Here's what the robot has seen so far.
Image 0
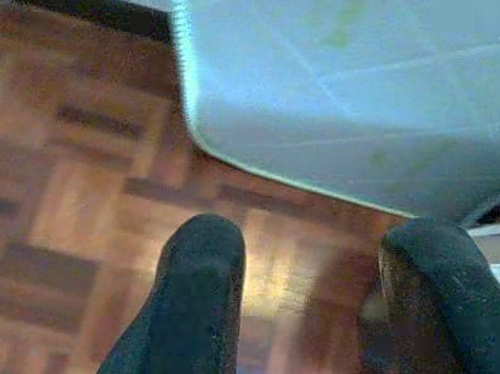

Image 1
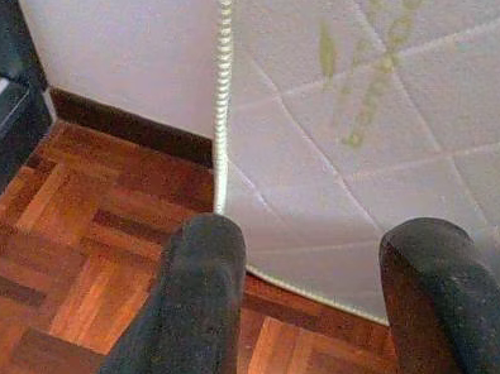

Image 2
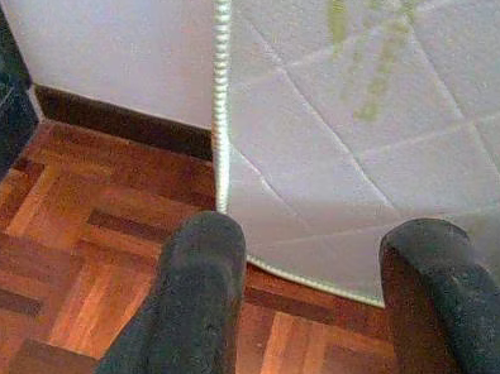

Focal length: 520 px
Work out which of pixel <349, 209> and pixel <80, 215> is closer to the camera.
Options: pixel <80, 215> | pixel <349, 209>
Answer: pixel <349, 209>
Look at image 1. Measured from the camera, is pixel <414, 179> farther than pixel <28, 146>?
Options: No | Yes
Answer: No
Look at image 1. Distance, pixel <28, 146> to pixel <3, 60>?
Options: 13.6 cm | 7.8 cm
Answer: 13.6 cm
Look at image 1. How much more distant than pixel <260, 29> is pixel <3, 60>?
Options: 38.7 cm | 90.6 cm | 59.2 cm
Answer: 38.7 cm
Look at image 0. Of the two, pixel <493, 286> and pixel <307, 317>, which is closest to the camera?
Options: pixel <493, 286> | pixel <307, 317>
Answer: pixel <493, 286>
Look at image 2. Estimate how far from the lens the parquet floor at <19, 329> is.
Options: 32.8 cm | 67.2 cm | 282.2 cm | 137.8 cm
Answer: 67.2 cm
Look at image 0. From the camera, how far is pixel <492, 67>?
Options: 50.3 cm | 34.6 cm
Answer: 34.6 cm
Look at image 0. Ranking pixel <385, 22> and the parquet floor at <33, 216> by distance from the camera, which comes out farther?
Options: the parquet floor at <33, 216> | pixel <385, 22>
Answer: the parquet floor at <33, 216>
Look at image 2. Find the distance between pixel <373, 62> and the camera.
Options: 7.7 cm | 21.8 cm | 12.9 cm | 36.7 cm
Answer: 36.7 cm
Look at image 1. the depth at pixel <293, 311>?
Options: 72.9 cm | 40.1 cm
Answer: 72.9 cm
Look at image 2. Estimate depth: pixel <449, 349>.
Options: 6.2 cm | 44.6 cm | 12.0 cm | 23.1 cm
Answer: 6.2 cm
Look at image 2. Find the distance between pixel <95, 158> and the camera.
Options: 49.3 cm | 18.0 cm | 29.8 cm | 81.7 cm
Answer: 81.7 cm
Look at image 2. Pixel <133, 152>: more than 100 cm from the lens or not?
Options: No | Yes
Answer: No
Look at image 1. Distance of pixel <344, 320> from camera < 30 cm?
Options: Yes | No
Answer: No
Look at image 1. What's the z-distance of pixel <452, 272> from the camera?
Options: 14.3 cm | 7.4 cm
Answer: 7.4 cm
